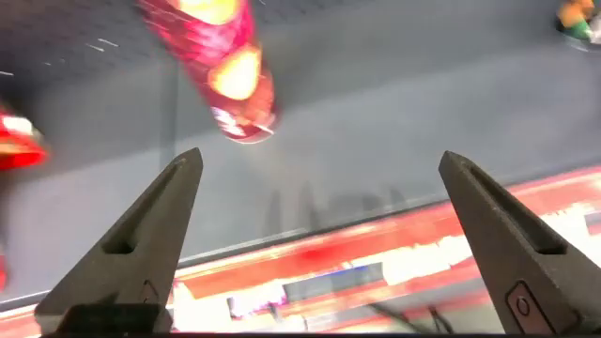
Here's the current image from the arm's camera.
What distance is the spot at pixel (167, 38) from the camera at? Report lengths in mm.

Maybe 225 millimeters.

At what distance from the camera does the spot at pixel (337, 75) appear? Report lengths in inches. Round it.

It's about 14 inches away.

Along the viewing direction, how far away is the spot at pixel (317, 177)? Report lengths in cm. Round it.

Estimated at 29 centimeters.

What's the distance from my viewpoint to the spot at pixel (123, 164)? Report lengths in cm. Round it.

It's 34 centimeters away.

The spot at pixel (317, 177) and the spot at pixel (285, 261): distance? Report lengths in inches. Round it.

Somewhere around 3 inches.

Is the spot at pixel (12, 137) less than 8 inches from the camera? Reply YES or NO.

NO.

